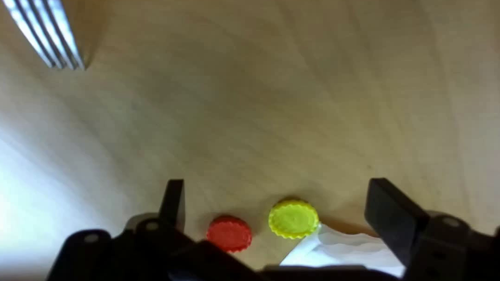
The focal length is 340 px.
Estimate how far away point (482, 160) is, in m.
0.186
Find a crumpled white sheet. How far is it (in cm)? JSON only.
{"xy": [345, 248], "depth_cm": 21.7}
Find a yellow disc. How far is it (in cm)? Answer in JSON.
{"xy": [293, 218], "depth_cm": 22.2}
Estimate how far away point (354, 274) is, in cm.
9.4
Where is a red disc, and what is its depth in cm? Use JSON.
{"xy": [229, 234], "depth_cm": 23.9}
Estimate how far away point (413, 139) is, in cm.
18.4
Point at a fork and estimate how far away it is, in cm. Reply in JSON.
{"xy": [39, 22], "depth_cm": 15.6}
